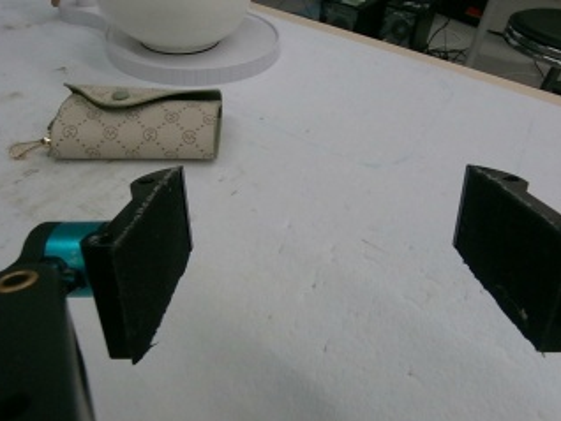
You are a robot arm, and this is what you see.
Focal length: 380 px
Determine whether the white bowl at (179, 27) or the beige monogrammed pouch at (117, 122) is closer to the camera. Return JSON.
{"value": "beige monogrammed pouch"}
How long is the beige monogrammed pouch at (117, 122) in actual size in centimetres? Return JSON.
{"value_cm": 10.0}
